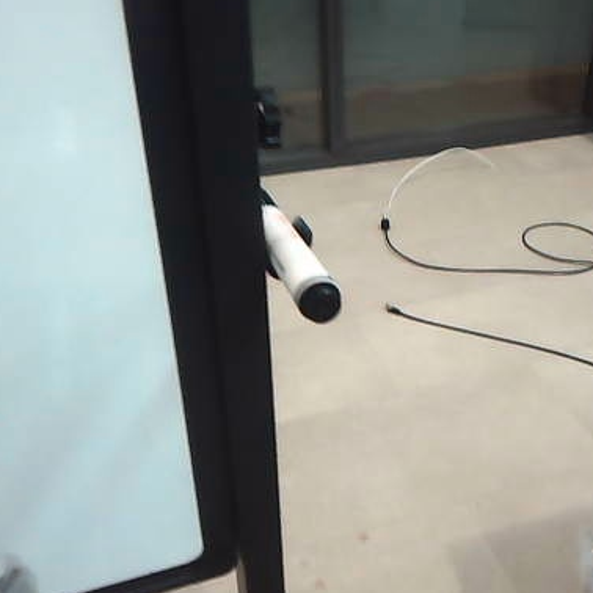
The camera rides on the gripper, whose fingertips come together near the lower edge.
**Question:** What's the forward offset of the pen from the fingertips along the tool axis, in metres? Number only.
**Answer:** 0.160

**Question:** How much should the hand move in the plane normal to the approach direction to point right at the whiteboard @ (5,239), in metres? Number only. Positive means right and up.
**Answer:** -0.120, -0.029

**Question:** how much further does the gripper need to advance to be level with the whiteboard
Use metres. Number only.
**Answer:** 0.155

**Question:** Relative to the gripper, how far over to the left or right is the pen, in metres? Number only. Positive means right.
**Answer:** -0.022

